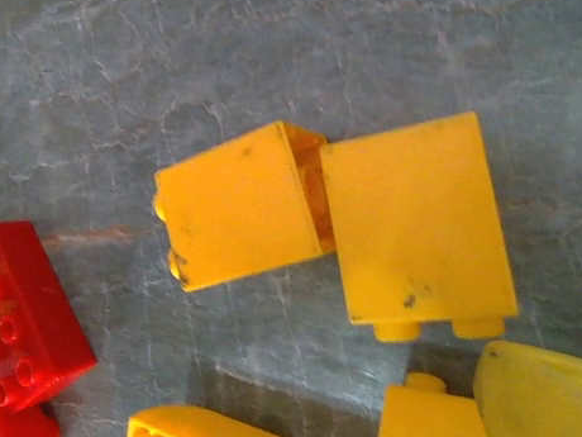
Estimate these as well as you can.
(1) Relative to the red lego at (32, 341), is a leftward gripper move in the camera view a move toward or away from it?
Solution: Toward.
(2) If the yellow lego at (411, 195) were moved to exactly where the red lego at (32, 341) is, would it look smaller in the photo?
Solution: Yes.
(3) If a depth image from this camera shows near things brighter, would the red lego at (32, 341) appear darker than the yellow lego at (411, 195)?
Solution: Yes.
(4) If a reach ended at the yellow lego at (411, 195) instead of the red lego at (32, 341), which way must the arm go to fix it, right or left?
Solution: Left.
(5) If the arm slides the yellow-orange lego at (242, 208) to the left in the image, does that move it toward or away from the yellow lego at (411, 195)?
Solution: Away from.
